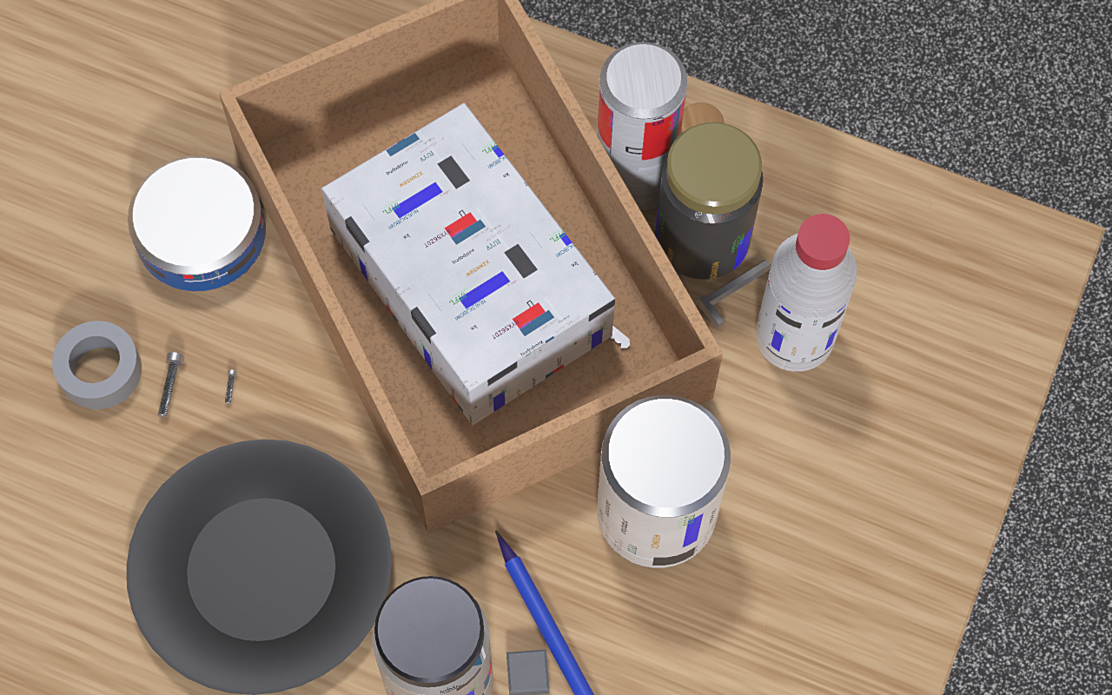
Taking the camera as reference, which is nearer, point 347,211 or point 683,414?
point 683,414

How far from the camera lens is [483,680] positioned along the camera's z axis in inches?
45.04

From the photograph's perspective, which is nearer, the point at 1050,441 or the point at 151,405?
the point at 151,405

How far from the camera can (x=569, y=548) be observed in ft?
4.09

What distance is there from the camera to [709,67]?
219.9 centimetres

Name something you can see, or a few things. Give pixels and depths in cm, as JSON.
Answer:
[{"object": "jar", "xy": [433, 640], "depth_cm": 109.4}]

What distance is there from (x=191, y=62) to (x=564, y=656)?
1.590ft

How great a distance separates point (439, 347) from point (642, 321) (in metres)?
0.15

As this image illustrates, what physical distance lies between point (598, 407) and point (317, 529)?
193 millimetres

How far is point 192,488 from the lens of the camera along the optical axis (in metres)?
1.25

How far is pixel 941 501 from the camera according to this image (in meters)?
1.26

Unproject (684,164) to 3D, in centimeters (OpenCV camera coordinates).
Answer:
(7.8, -11.1, 122.6)

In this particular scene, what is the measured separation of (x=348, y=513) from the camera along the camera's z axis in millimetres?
1242

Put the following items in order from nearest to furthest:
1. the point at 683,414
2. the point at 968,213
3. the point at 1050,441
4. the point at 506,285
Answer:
the point at 683,414
the point at 506,285
the point at 968,213
the point at 1050,441

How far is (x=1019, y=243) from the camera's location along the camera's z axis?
132.7cm

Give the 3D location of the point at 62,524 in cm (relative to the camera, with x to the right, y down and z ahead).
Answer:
(-30.4, 10.9, 124.9)

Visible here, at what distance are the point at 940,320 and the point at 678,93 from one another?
0.780 ft

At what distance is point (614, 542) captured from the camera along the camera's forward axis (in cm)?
122.7
